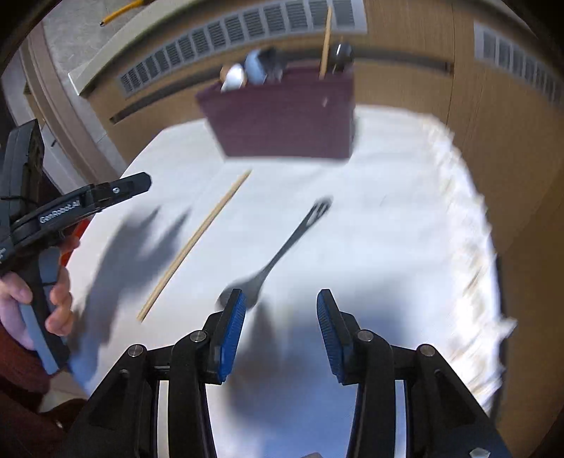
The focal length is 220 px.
### At which pixel can you see a thin wooden chopstick, and how far away, in inches? Don't guess: give "not visible" if it isn't shown.
column 194, row 238, 8 in

### Which of point column 129, row 130 and the white table at column 387, row 246 is the camera farther from? Don't guess: give "not visible" if it isn't shown.
point column 129, row 130

### Which has the larger depth value, point column 233, row 71 or point column 217, row 168?
point column 217, row 168

